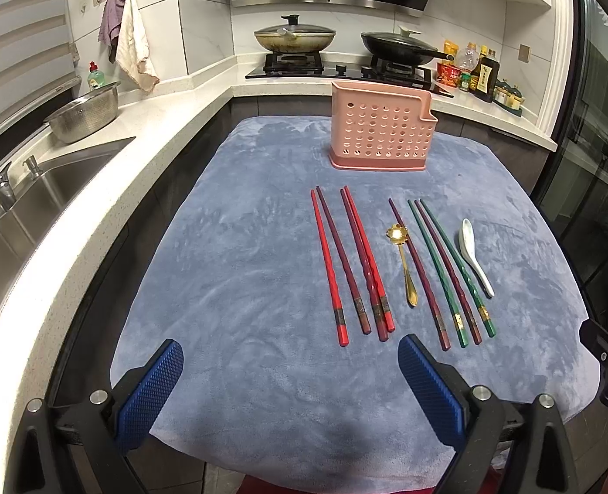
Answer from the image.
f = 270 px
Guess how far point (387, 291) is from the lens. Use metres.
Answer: 0.288 m.
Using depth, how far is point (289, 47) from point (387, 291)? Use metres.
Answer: The distance is about 0.949 m.
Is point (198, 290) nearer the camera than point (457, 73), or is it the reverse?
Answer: Closer: point (198, 290)
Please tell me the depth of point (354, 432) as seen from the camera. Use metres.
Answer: It's roughly 0.189 m from the lens.
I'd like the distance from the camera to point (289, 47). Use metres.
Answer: I'd estimate 0.794 m.
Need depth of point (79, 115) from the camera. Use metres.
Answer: Somewhere near 0.473 m.
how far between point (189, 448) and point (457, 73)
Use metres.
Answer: That's roughly 1.522 m.
